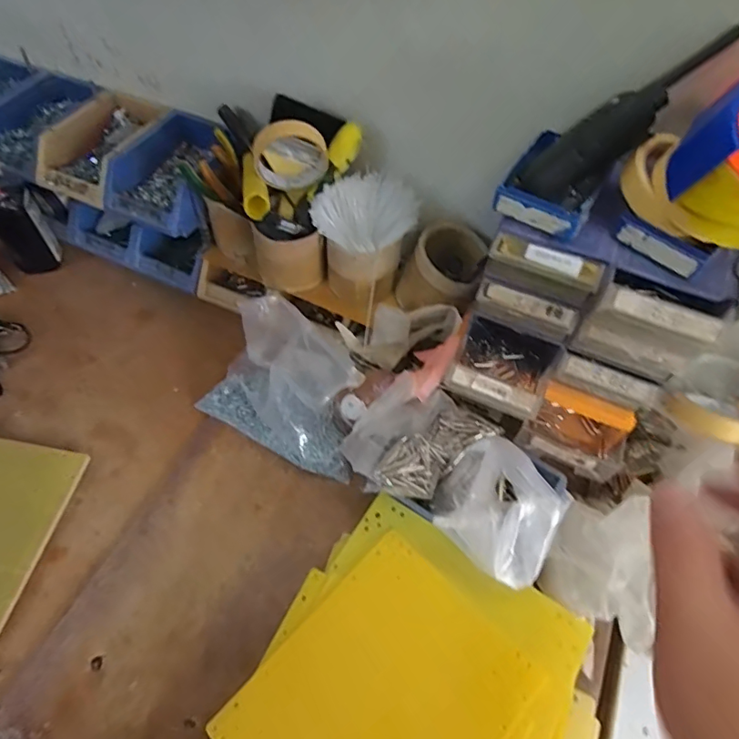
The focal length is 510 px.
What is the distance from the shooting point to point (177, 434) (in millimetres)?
663

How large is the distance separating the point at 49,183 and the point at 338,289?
0.433m

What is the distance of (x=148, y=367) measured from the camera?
0.718m

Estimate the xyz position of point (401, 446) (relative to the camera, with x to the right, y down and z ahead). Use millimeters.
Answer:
(37, 87, 574)

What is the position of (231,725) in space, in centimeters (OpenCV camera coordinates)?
(-12.3, 31.7, 45.1)

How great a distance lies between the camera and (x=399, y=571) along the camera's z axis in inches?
20.58

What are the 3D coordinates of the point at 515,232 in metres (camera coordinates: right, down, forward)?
(0.135, -0.126, 0.468)

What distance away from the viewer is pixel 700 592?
7.40 inches

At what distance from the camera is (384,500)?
562mm

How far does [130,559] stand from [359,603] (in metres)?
0.272

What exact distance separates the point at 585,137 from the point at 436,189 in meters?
0.222

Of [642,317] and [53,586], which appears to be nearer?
[642,317]

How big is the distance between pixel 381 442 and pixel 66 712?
0.410 metres

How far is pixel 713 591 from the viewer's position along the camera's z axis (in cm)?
18.7

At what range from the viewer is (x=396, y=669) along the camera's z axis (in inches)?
19.07

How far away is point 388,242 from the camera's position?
2.031 ft

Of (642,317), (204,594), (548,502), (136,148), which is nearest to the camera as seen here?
(642,317)

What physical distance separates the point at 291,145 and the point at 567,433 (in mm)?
492

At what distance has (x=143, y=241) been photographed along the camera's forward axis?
777 millimetres

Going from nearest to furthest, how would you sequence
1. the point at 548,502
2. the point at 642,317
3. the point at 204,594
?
the point at 642,317
the point at 548,502
the point at 204,594

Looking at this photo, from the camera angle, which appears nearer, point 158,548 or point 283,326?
point 158,548

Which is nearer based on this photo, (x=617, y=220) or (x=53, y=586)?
(x=617, y=220)

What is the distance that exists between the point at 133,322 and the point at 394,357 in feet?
1.311
